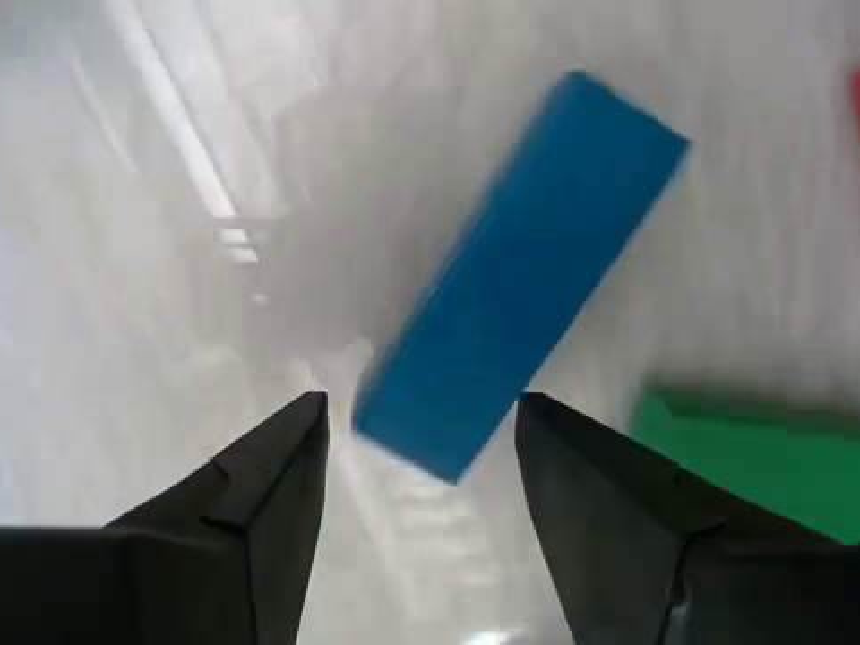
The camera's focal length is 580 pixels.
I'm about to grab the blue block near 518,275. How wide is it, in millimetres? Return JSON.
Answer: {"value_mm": 30}
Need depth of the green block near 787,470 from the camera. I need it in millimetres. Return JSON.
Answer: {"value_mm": 136}
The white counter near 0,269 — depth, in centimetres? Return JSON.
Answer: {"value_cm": 14.3}
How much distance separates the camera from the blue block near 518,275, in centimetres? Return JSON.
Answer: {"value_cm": 12.3}
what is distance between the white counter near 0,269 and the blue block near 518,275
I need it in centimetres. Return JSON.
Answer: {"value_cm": 12.4}
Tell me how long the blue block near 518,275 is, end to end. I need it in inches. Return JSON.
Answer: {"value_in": 3.5}
